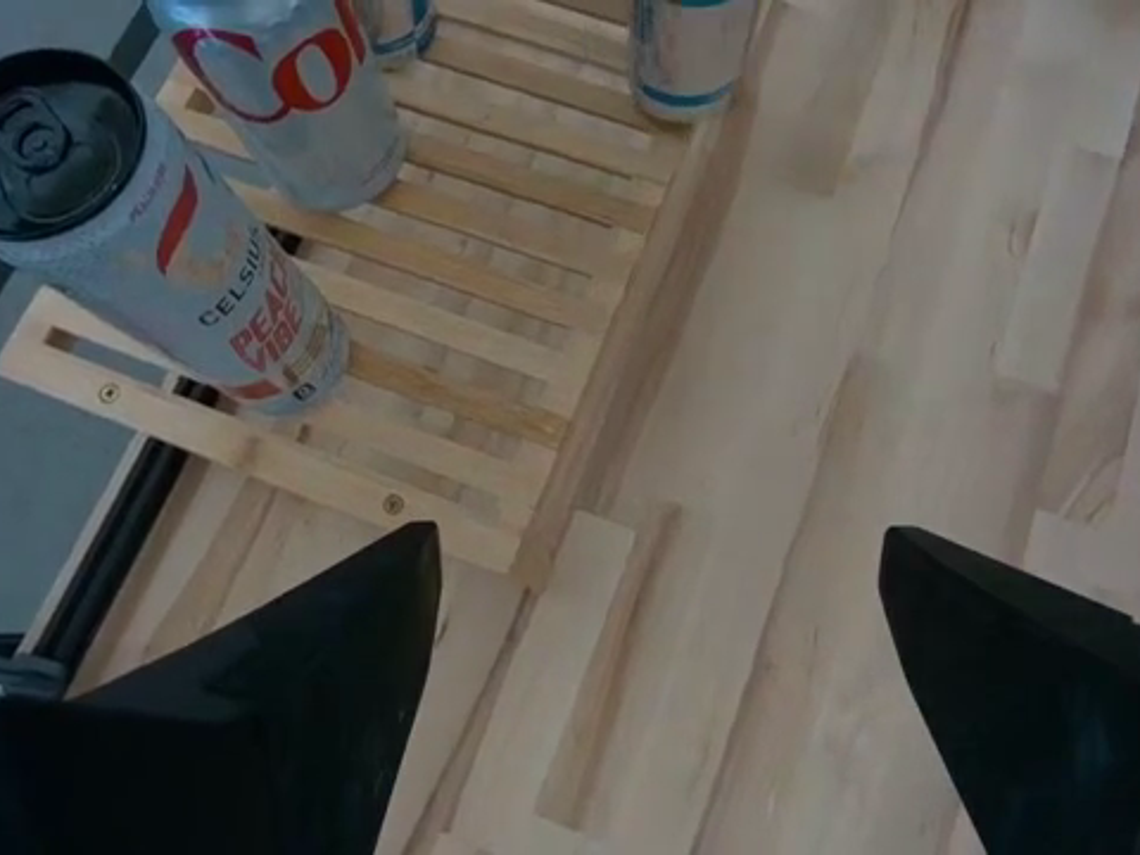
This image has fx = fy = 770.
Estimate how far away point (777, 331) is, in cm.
51.9
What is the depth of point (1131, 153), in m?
0.551
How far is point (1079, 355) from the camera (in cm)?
51.4
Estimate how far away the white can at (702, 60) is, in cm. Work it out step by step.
True size ≈ 4.8 cm
Edge pixels: (632, 60), (742, 60)
Apparent size = 742 − 632 = 110 px
Depth = focal length × true size / apparent size = 770 × 4.8 / 110 = 33.6 cm
